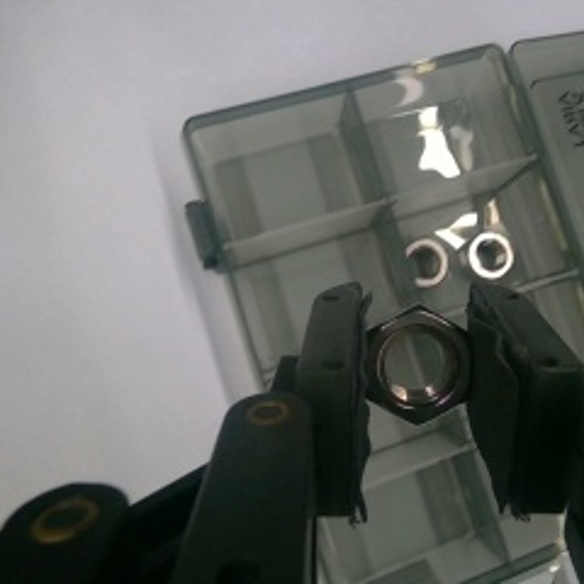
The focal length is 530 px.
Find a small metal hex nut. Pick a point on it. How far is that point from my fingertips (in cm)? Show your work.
Where the fingertips would meet: at (410, 332), depth ≈ 11.2 cm
Small metal hex nut: at (417, 405), depth ≈ 9.1 cm
Forward = object depth − fingertip depth = 9.1 − 11.2 = -2.1 cm
Right of the fingertips ≈ 0.0 cm
Down from the fingertips ≈ 1.1 cm
Straight-line distance = √(forward² + right² + down²) = √((-2.1)² + 0.0² + 1.1²) = 2.4 cm
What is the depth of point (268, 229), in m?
0.23
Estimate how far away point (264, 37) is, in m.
0.24
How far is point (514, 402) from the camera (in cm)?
7.6
